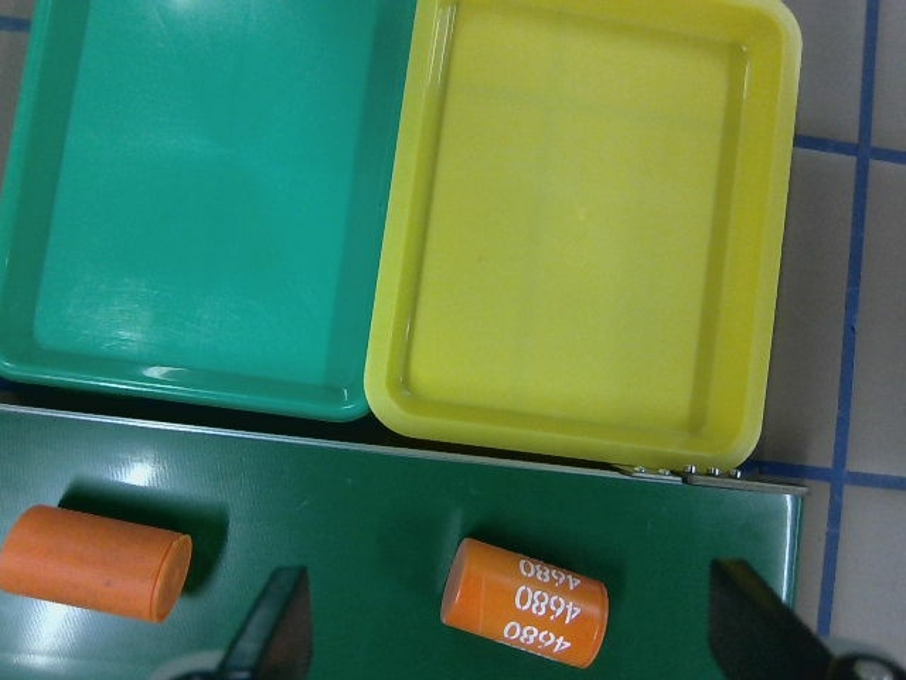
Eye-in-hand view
If the robot turned its wrist camera as little as possible so that the green tray seen at x=203, y=152 just slipped out of view, would it turn right or left?
a) right
b) left
Answer: a
If the photo were rotated a quarter turn clockwise, would the orange cylinder seen at x=74, y=558 end up nearer the top or bottom?
a) top
b) bottom
Answer: a
